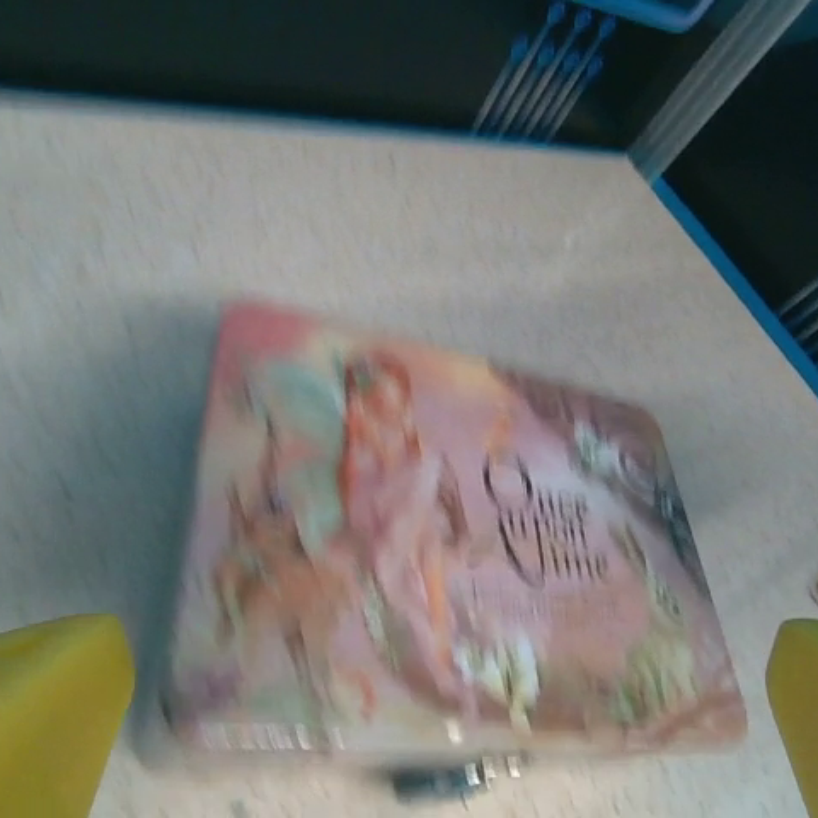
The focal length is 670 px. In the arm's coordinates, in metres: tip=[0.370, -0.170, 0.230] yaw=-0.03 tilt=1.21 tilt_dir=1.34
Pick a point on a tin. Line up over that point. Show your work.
Tin: pixel (438, 546)
Where the gripper would land: below the image
Gap right in the image ≈ 0.064 m
Gap up in the image ≈ 0.094 m
Image right, in the arm's axes = (cos(yaw), sin(yaw)) = (cos(-0.03), sin(-0.03)) = (1.000, -0.030)
Image up, in the arm's axes = (-sin(yaw), cos(yaw)) = (0.030, 1.000)
Move = gap right · image right + gap up · image up = 0.064 · (1.000, -0.030) + 0.094 · (0.030, 1.000) = (0.067, 0.092) m
Target = tip + move = (0.370, -0.170) + (0.067, 0.092) = (0.437, -0.078) m
Length of the move = √(0.067² + 0.092²) = 0.114 m
Lined up before moving (within 0.02 m)? 0.114 ≥ 0.02, so no
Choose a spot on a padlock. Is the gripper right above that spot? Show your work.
Padlock: pixel (447, 783)
Where the gripper would land: below the image
Gap right in the image ≈ 0.112 m
Gap up in the image ≈ 0.026 m
Image right, in the arm's axes = (cos(yaw), sin(yaw)) = (cos(-0.03), sin(-0.03)) = (1.000, -0.030)
Image up, in the arm's axes = (-sin(yaw), cos(yaw)) = (0.030, 1.000)
Move = gap right · image right + gap up · image up = 0.112 · (1.000, -0.030) + 0.026 · (0.030, 1.000) = (0.113, 0.023) m
Target = tip + move = (0.370, -0.170) + (0.113, 0.023) = (0.483, -0.147) m
Length of the move = √(0.113² + 0.023²) = 0.115 m
Lined up (within 0.02 m)? 0.115 ≥ 0.02, so no
